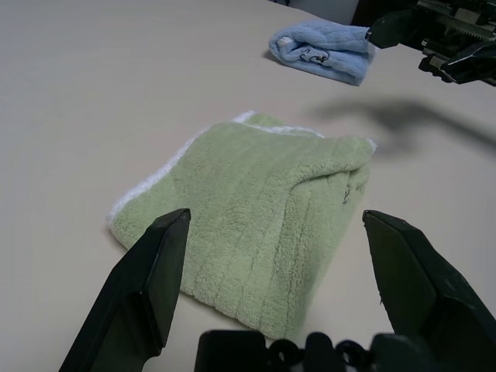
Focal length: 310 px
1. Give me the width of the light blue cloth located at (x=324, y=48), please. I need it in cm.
7.6 centimeters
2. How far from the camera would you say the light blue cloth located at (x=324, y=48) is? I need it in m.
0.448 meters
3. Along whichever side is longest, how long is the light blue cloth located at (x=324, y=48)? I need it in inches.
5.7 inches
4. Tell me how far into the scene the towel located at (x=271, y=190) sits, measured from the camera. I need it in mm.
187 millimeters
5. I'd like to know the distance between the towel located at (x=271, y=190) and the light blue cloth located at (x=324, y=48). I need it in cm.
34.9 centimeters
